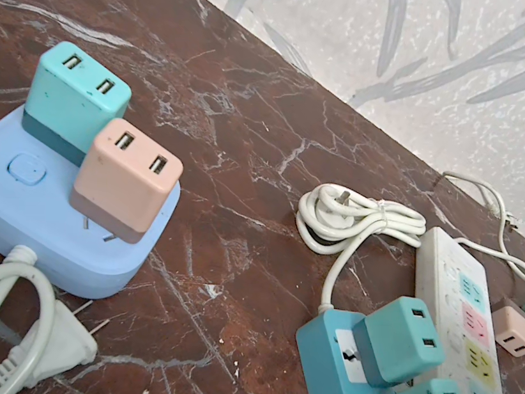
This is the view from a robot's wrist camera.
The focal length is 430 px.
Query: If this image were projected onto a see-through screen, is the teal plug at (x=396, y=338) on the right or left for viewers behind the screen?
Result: Left
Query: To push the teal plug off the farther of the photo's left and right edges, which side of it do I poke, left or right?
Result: Right
